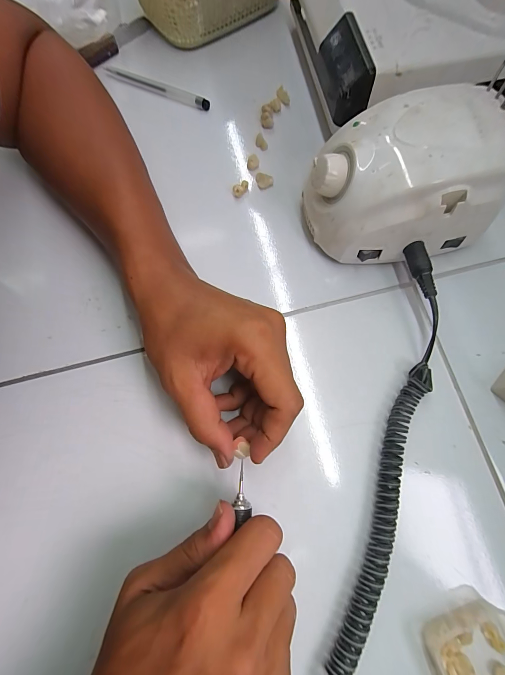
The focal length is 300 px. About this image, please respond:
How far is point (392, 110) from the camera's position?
0.223 meters

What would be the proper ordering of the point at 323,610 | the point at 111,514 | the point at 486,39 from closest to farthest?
the point at 323,610 → the point at 111,514 → the point at 486,39

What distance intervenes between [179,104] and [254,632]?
1.502 feet

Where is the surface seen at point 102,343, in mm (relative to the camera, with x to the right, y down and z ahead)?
(-127, 7, 265)

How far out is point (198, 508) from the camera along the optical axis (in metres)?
0.216

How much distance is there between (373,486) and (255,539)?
0.338ft

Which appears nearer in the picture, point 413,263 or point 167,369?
point 167,369

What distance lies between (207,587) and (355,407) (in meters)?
0.156

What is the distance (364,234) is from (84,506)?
0.969 feet

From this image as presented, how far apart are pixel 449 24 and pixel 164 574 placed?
1.502 feet

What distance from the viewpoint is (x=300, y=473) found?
0.222 m

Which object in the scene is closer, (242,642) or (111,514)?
(242,642)

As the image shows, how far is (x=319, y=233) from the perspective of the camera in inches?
10.38

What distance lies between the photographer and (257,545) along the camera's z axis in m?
0.160

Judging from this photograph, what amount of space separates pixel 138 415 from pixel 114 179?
0.183 m

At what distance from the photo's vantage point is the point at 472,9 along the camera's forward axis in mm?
258

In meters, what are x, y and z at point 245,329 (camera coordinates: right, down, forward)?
(-0.003, -0.003, 0.177)

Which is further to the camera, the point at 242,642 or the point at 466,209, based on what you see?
the point at 466,209

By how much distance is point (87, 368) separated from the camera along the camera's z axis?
0.849ft

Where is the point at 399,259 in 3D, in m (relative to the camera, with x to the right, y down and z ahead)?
(0.130, -0.066, 0.263)

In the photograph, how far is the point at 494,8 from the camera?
25.1 centimetres

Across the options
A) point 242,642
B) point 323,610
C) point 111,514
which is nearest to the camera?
point 242,642

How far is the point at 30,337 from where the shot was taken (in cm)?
27.2
